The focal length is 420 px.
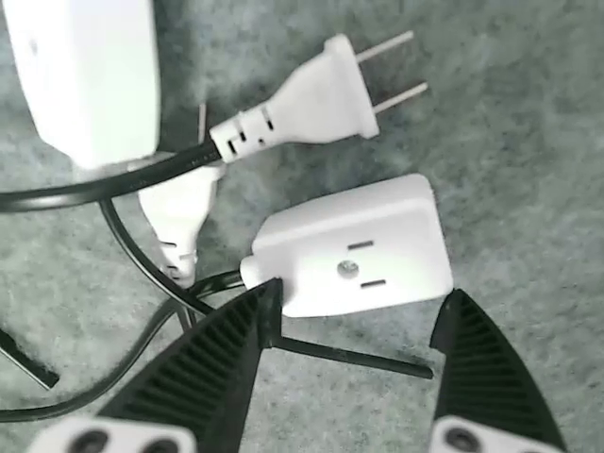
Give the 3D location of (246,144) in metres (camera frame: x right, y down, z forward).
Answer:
(-0.015, -0.019, 0.100)

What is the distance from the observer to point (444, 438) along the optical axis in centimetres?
7.3

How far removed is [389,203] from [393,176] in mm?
19

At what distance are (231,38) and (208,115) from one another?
2.0 centimetres

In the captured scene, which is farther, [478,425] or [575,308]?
[575,308]

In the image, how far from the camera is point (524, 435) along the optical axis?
7.7 cm

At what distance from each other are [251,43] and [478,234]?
8.1cm

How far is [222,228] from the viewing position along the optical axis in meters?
0.124

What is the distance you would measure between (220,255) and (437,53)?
81 mm

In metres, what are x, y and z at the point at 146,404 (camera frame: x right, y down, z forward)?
(-0.031, 0.034, 0.081)

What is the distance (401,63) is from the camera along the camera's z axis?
4.05 inches

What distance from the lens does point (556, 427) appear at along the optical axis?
0.078m

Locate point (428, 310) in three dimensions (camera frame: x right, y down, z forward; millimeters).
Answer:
(38, 27, 137)

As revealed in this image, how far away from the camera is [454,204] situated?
0.119 metres

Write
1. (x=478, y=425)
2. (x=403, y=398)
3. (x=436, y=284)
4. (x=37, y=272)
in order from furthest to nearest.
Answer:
(x=403, y=398) > (x=37, y=272) > (x=436, y=284) > (x=478, y=425)

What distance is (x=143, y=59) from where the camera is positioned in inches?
3.47

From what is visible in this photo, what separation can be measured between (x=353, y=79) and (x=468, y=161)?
0.135ft

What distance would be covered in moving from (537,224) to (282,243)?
0.241ft

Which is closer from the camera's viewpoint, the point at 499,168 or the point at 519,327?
the point at 499,168

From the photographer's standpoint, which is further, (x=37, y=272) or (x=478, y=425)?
(x=37, y=272)

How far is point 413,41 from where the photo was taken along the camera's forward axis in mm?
101

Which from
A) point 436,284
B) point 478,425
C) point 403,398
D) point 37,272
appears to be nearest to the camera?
point 478,425

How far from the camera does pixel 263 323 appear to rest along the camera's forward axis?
0.358 ft
